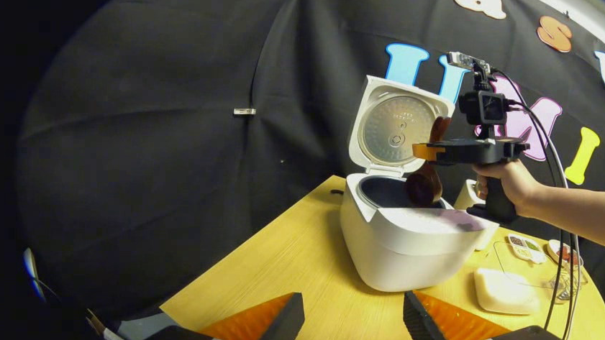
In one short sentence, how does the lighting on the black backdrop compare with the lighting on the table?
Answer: The black backdrop looks dark, while the table is brightly lit.
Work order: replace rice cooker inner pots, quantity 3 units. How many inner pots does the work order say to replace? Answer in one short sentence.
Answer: The work order says to replace 3 units.
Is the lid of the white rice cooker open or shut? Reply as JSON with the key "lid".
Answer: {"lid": "open"}
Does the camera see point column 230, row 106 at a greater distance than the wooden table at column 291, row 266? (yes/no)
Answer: yes
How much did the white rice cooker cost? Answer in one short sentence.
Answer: I can't tell from the photo what the rice cooker cost.
